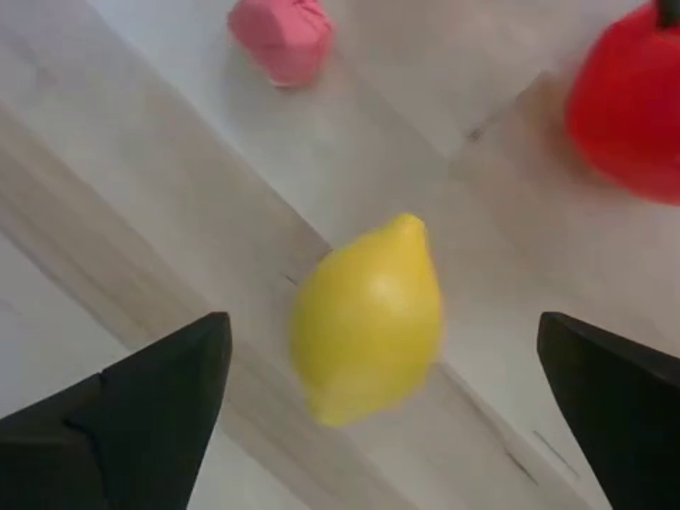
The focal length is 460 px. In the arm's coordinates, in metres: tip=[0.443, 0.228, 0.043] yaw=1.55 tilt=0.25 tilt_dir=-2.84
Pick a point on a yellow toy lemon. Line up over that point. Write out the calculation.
Yellow toy lemon: pixel (367, 306)
Spot straight below the gripper: (399, 318)
Error right in the image ≈ -0.009 m
Error up in the image ≈ 0.003 m
Image right, in the arm's axes = (cos(yaw), sin(yaw)) = (cos(1.55), sin(1.55)) = (0.021, 1.000)
Image up, in the arm's axes = (-sin(yaw), cos(yaw)) = (-1.000, 0.021)
Move = error right * image right + error up * image up = -0.009 * (0.021, 1.000) + 0.003 * (-1.000, 0.021) = (-0.003, -0.009) m
Goal = tip + move = (0.443, 0.228) + (-0.003, -0.009) = (0.440, 0.219) m
Length of the move = sqrt((-0.003)^2 + (-0.009)^2) = 0.009 m
Lined up to begin with (within 0.02 m)? 0.009 < 0.02, so yes
